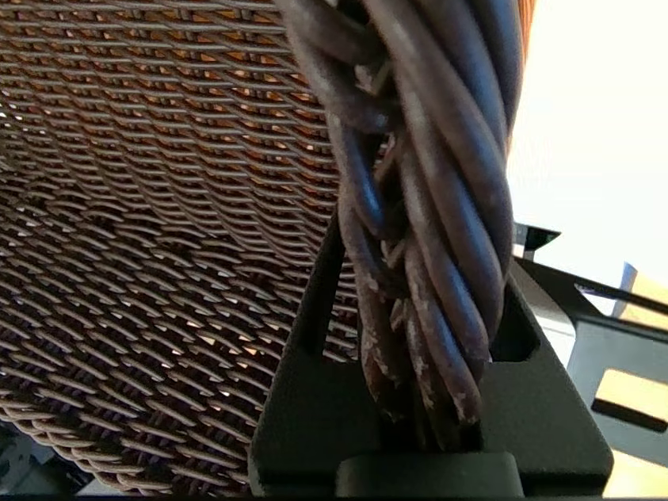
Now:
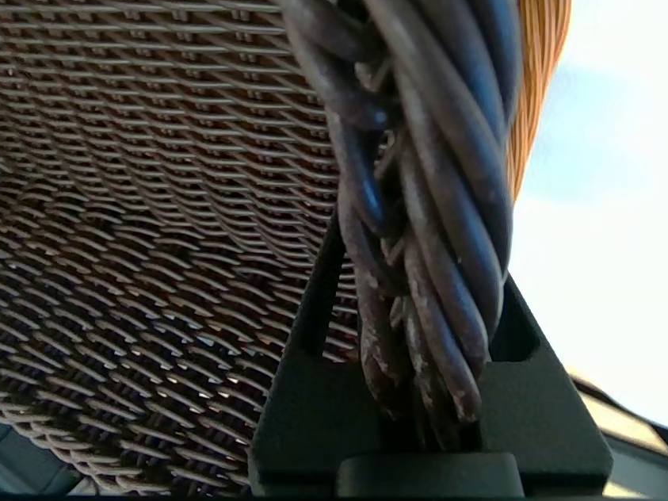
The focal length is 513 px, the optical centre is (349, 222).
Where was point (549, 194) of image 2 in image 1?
[578, 96]
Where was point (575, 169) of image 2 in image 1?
[601, 68]
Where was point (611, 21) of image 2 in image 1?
out of view
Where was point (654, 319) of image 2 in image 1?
out of view
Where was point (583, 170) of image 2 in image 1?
[608, 68]
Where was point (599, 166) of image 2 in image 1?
[622, 63]
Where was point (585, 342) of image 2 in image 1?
[614, 242]
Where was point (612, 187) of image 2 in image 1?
[634, 82]
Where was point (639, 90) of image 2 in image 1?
out of view
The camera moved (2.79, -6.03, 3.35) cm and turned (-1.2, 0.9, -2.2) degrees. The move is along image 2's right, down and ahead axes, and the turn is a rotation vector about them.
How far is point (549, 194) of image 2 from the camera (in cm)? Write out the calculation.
Match in image 1: (578, 96)
Lens distortion: small
With the camera's turn undone = (578, 96) rotated by (1.2, -0.9, 2.2) degrees = (574, 94)
Shift in y = 94 - 194 = -100 px
Pixels from centre = 94 - 222 = -128 px
Depth = (focal length · move down - pixels from centre · move ahead) / shift = (513 · (-6.03) - (-128) · 3.35) / (-100) = (-3093.39 - (-428.8)) / (-100) = -2664.59 / (-100) = 26.6 cm
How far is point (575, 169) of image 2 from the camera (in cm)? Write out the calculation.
Match in image 1: (601, 68)
Lens distortion: small
With the camera's turn undone = (601, 68) rotated by (1.2, -0.9, 2.2) degrees = (599, 67)
Shift in y = 67 - 169 = -102 px
Pixels from centre = 67 - 222 = -155 px
Depth = (focal length · move down - pixels from centre · move ahead) / shift = (513 · (-6.03) - (-155) · 3.35) / (-102) = (-3093.39 - (-519.25)) / (-102) = -2574.14 / (-102) = 25.2 cm
